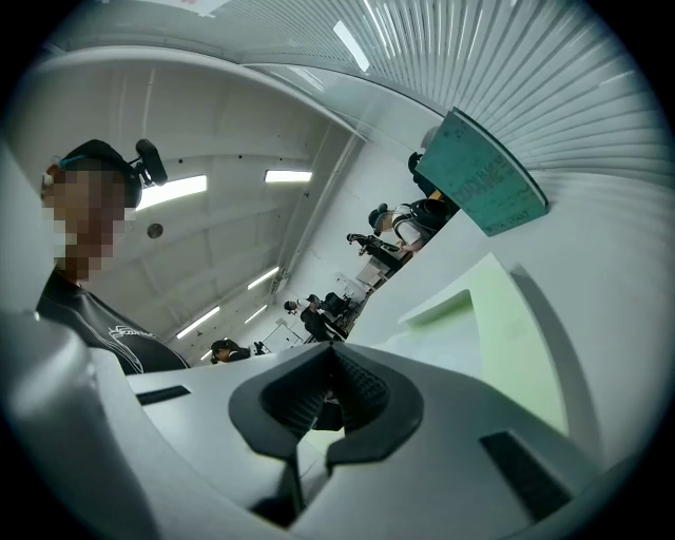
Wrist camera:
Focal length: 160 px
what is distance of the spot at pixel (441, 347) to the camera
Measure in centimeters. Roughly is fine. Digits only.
24
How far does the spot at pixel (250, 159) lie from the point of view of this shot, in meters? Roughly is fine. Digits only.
2.64
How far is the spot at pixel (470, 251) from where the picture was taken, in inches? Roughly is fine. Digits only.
14
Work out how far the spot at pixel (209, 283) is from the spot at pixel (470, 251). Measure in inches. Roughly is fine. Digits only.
212
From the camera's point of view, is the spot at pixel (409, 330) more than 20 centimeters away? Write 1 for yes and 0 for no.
1
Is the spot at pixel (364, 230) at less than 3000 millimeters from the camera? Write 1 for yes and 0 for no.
0
